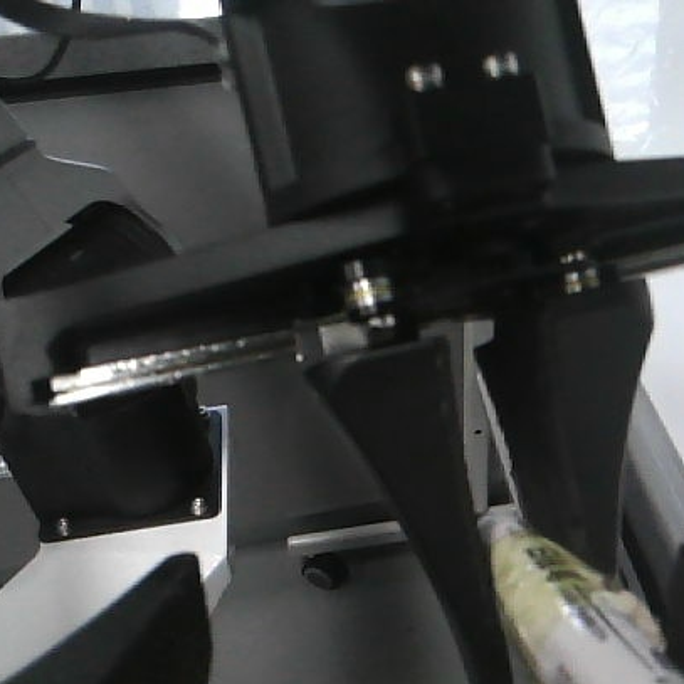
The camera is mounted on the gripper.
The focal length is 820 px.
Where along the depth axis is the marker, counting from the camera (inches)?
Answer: 4.0 inches
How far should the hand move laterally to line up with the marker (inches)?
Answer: right: 0.8 inches
